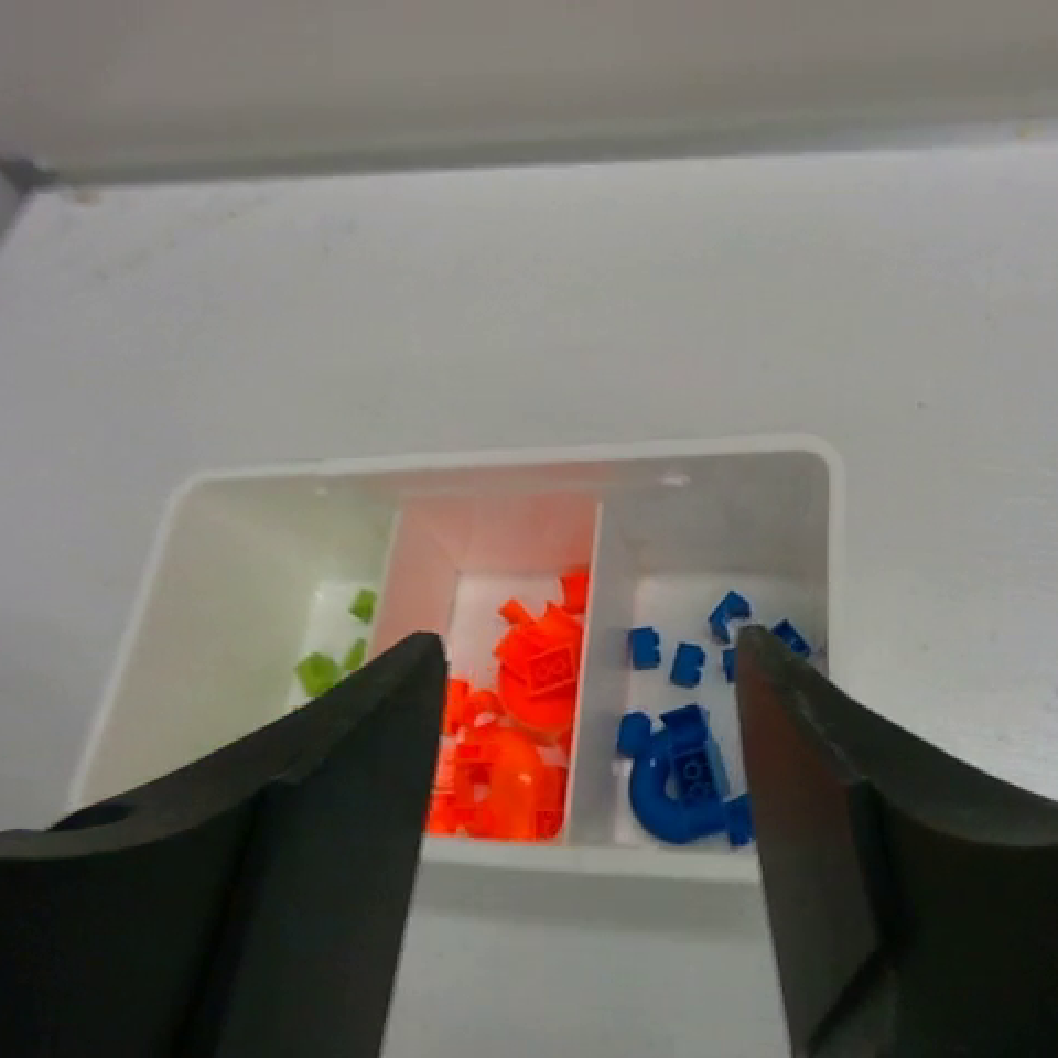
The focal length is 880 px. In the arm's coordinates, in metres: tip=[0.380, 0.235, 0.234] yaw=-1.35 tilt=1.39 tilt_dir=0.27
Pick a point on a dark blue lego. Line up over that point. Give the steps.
Dark blue lego: at (686, 673)
Where the gripper would land: (745, 853)
Gap right in the picture ≈ -0.018 m
Gap up in the picture ≈ 0.068 m
Picture right, in the arm's axes = (cos(yaw), sin(yaw)) = (cos(-1.35), sin(-1.35)) = (0.219, -0.976)
Picture up, in the arm's axes = (-sin(yaw), cos(yaw)) = (0.976, 0.219)
Move = gap right · picture right + gap up · picture up = -0.018 · (0.219, -0.976) + 0.068 · (0.976, 0.219) = (0.062, 0.032) m
New position = tip + move = (0.380, 0.235) + (0.062, 0.032) = (0.442, 0.267) m
Length of the move = √(0.062² + 0.032²) = 0.070 m
Lined up already (within 0.02 m)? 0.070 ≥ 0.02, so no
